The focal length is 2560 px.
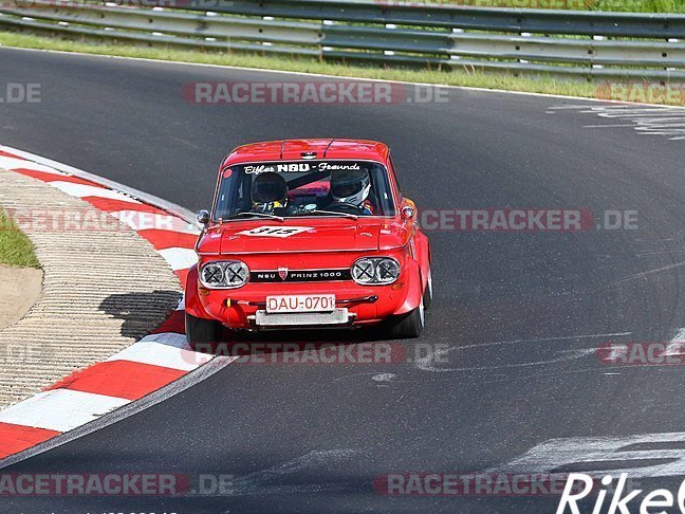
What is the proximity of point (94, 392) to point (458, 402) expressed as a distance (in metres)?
2.52

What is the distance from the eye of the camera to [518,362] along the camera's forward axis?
54.8 feet

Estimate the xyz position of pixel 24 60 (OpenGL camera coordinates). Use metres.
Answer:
(-5.33, 3.29, -42.91)

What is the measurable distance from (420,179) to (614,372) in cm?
1234

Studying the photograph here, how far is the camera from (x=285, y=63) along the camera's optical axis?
41.8m

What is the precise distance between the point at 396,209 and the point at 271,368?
2592 millimetres

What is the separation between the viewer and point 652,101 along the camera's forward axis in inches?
1418

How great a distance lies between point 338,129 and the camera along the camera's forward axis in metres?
32.7

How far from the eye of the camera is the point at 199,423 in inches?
589

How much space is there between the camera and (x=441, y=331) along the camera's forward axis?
18.4 meters

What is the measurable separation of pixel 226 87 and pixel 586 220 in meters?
14.3

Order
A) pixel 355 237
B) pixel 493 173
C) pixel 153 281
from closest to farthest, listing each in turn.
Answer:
pixel 355 237, pixel 153 281, pixel 493 173

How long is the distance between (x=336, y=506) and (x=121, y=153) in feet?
64.6

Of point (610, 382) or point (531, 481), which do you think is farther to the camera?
point (610, 382)

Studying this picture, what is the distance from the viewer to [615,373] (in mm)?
15934

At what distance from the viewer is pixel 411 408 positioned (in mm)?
15094

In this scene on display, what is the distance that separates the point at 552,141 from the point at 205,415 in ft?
53.9

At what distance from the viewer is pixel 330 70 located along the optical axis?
40.8 meters

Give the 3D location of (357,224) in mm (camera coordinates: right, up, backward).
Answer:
(111, 233, -18501)

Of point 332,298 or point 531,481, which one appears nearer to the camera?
point 531,481

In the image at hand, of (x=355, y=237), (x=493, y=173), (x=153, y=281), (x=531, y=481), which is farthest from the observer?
(x=493, y=173)

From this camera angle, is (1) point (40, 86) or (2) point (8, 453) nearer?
(2) point (8, 453)

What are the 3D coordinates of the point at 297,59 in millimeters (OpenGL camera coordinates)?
(-759, 3329, -43233)
